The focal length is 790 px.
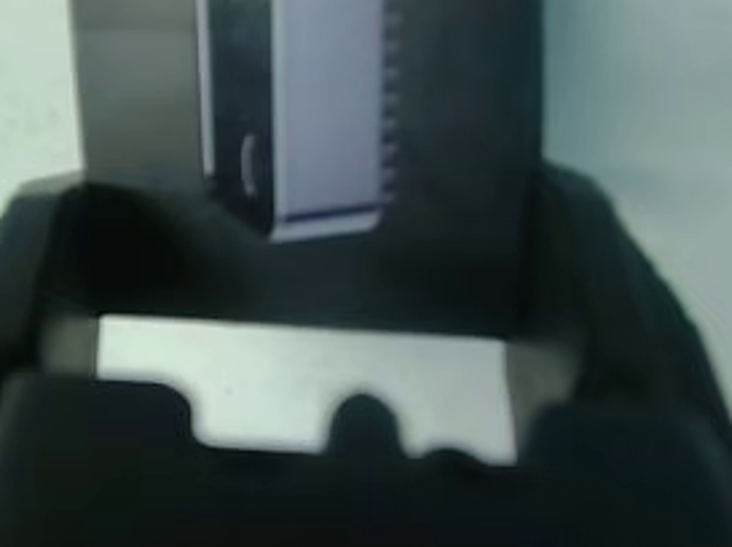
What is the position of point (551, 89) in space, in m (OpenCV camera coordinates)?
(0.030, -0.031, 0.133)

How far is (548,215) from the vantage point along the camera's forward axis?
97mm

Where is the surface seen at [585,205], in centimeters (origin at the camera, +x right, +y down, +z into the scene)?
(2.6, -0.8, 9.7)

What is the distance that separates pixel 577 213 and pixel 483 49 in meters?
0.023

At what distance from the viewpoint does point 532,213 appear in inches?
4.00

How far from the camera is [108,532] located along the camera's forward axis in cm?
4.9

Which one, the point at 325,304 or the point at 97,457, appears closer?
the point at 97,457

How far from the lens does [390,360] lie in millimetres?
152

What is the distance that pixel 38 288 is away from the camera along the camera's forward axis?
0.083m

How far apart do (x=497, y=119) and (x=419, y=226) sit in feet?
0.054

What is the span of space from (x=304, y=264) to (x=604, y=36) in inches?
2.56

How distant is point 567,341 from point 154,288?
2.10 inches

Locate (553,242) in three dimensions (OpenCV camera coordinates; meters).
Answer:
(0.022, -0.004, 0.094)

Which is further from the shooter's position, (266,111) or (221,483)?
(266,111)

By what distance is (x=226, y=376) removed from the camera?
0.154 m

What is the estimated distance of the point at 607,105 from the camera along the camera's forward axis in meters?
0.134

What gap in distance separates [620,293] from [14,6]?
11.1 centimetres

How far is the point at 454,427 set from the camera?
0.155 metres

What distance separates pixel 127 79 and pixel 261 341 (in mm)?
65

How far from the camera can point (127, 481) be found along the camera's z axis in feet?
0.169
